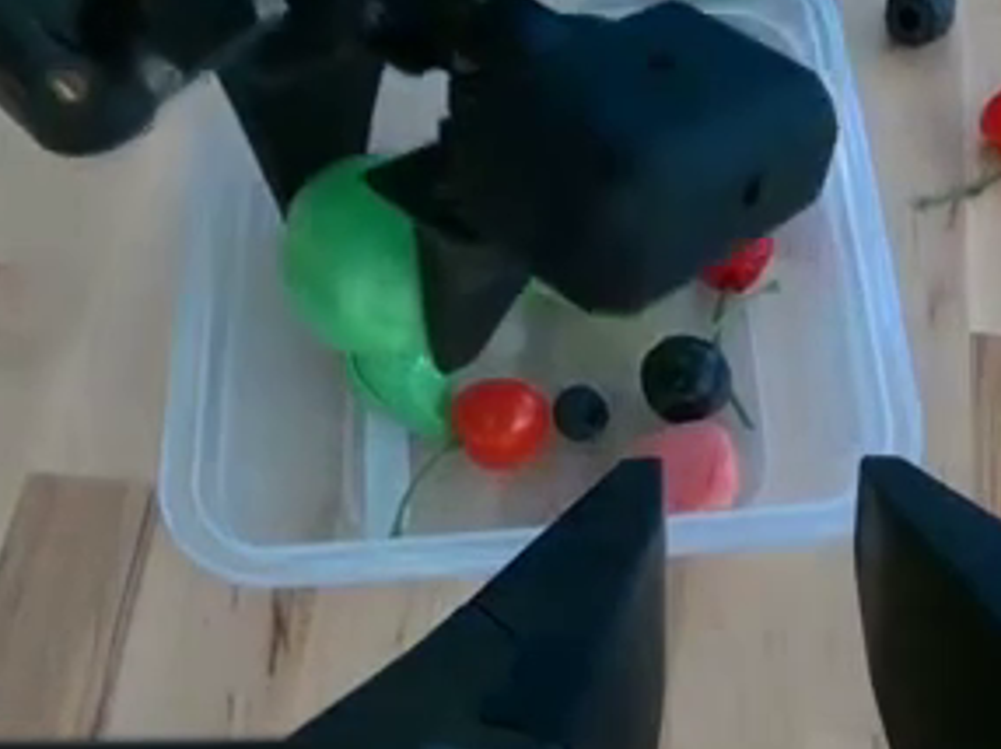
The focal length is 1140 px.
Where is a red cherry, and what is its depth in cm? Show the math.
Pixel: (502, 414)
Endpoints: (453, 423), (551, 423)
Apparent size = 551 - 453 = 98 px
Real size ~ 2.7 cm
Depth = focal length * real size / apparent size = 1140 * 2.7 / 98 = 31.4 cm
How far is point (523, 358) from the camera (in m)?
0.338
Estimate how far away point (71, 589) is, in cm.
30.8
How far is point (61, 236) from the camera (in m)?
0.358
